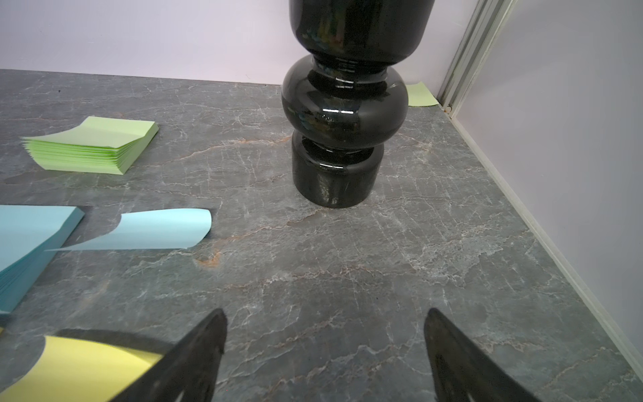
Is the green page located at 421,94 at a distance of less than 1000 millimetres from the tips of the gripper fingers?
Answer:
Yes
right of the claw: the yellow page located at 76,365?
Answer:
No
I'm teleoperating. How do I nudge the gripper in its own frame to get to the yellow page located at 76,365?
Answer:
Left by 147 millimetres, then down by 56 millimetres, then forward by 13 millimetres
